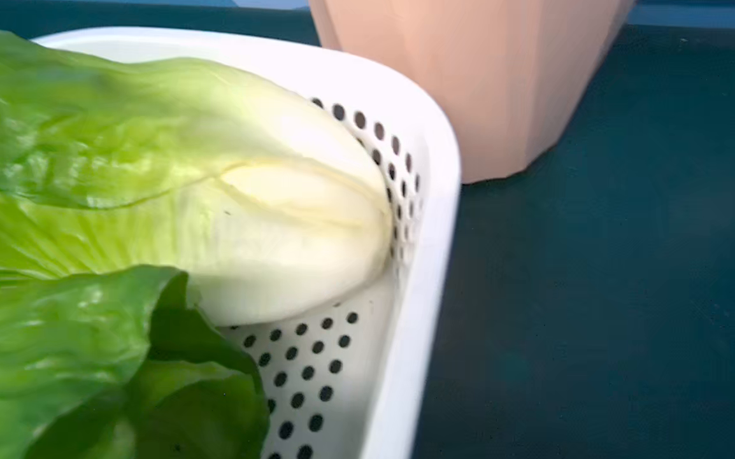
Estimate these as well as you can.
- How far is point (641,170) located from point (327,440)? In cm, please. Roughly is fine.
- 24 centimeters
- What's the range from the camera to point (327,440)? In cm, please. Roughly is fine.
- 16 centimeters
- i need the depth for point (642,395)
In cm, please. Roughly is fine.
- 18 centimeters
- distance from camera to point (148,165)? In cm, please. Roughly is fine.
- 14 centimeters
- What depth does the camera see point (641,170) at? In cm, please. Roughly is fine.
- 26 centimeters
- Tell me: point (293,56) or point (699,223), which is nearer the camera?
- Point (293,56)
